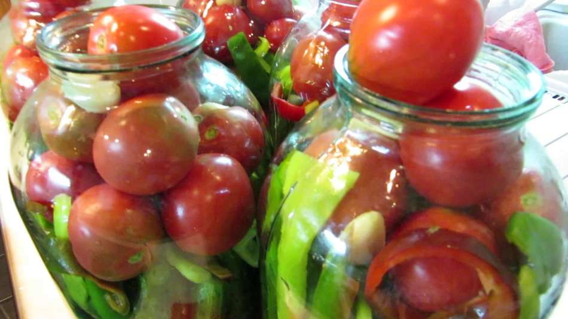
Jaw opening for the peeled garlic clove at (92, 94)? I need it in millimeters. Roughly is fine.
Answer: It measures about 16 mm.
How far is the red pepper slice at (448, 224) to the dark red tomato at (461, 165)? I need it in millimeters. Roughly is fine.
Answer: They're about 26 mm apart.
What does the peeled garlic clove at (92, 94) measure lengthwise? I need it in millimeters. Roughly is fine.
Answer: 30 mm or so.
